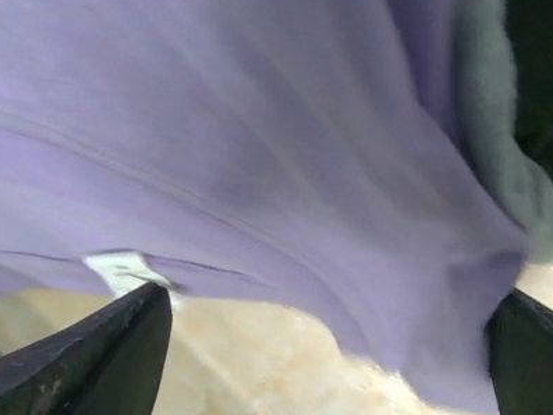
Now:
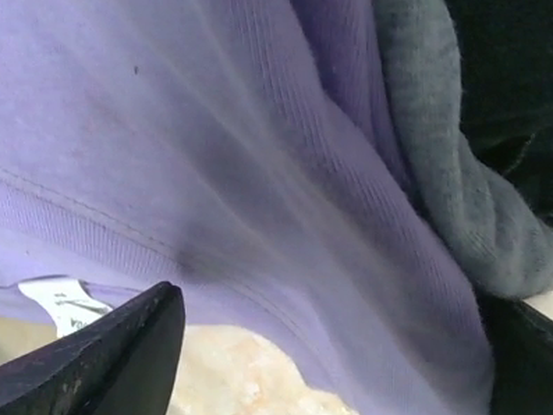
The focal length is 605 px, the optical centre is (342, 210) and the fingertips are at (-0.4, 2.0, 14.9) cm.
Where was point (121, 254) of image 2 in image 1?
[195, 227]
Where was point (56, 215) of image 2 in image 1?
[140, 192]
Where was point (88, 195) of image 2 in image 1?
[175, 175]
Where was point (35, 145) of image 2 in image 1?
[133, 132]
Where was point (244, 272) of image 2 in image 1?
[303, 243]
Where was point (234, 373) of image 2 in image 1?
[270, 339]
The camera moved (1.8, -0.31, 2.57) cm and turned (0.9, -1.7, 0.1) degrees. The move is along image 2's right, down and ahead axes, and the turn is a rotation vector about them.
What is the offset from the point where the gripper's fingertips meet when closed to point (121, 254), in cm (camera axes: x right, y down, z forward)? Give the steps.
Match in image 1: (195, 227)
Lens distortion: small
Without the rotation = (195, 227) rotated by (-0.9, 1.7, -0.1) degrees = (214, 237)
Shift in x = 214 - 121 = 93 px
Pixels from centre = 214 - 342 = -128 px
Depth = (focal length * move right - pixels from centre * move ahead) / shift = (605 * 1.8 - (-128) * 2.57) / 93 = (1089 - (-328.96)) / 93 = 1417.96 / 93 = 15.2 cm
Right of the camera = (x - centre x) * depth / focal length = (121 - 342) * 15.2 / 605 = -5.6 cm
Down from the camera = (y - centre y) * depth / focal length = (254 - 210) * 15.2 / 605 = 1.1 cm
Offset = (right, down, depth) - fingertips = (-5.6, 1.1, 15.2) - (-0.4, 2.0, 14.9) = (-5.2, -0.9, 0.3) cm
Between the fingers? no
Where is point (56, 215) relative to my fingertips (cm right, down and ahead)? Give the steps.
Match in image 1: (140, 192)
Lens distortion: small
Without the rotation = (140, 192) rotated by (-0.9, 1.7, -0.1) degrees = (160, 202)
Shift in x = 160 - 56 = 104 px
Pixels from centre = 160 - 342 = -182 px
Depth = (focal length * move right - pixels from centre * move ahead) / shift = (605 * 1.8 - (-182) * 2.57) / 104 = (1089 - (-467.74)) / 104 = 1556.74 / 104 = 15.0 cm
Right of the camera = (x - centre x) * depth / focal length = (56 - 342) * 15.0 / 605 = -7.1 cm
Down from the camera = (y - centre y) * depth / focal length = (215 - 210) * 15.0 / 605 = 0.1 cm
Offset = (right, down, depth) - fingertips = (-7.1, 0.1, 15.0) - (-0.4, 2.0, 14.9) = (-6.7, -1.9, 0.1) cm
Between the fingers? no
